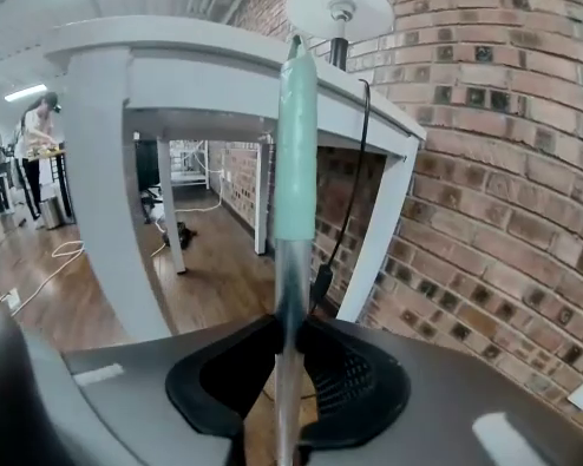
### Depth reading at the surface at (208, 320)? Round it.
0.67 meters

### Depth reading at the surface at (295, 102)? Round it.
0.08 meters

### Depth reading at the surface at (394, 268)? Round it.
0.49 meters

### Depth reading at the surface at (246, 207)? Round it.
1.40 meters

